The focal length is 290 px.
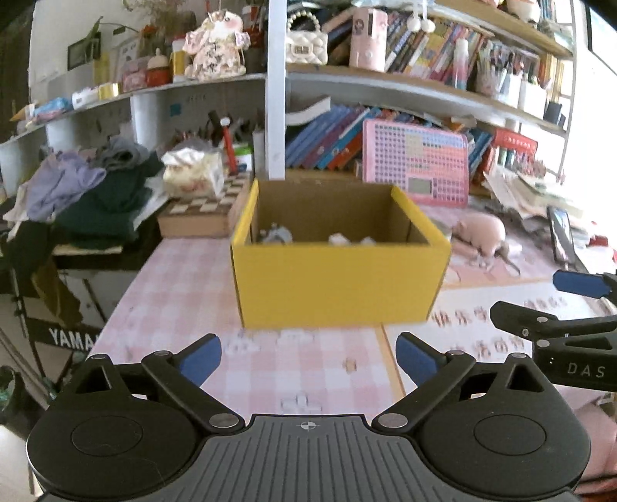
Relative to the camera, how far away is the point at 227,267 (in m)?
0.445

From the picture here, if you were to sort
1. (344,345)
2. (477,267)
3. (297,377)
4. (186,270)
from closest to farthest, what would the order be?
(297,377)
(344,345)
(186,270)
(477,267)

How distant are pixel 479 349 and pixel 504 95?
0.690 m

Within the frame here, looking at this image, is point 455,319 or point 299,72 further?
point 299,72

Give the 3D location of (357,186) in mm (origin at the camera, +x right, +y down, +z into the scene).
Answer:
(78, -131, 458)

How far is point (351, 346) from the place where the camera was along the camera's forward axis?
32.6cm

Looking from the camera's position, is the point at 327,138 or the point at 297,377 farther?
the point at 327,138

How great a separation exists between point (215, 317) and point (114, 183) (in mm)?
418

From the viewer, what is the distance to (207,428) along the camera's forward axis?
5.7 cm

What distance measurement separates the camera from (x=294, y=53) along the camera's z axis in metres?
0.531

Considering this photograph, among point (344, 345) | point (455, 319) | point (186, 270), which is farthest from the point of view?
point (186, 270)

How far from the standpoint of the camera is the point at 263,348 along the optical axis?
0.319 metres

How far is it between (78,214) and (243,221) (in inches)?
16.51

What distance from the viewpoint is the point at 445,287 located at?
0.425m

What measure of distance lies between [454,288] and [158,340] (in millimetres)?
436

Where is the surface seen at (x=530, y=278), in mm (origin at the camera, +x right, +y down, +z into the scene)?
(441, 24, 452)

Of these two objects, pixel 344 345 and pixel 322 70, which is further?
pixel 322 70

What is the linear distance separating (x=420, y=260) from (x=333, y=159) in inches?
21.14

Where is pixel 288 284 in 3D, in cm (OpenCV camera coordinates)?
(-2.2, 1.9, 30.3)

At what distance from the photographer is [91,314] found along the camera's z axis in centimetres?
99.8

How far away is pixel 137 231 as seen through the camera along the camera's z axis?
493mm

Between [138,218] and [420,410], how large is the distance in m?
0.585

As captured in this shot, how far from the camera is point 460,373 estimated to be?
0.078 meters
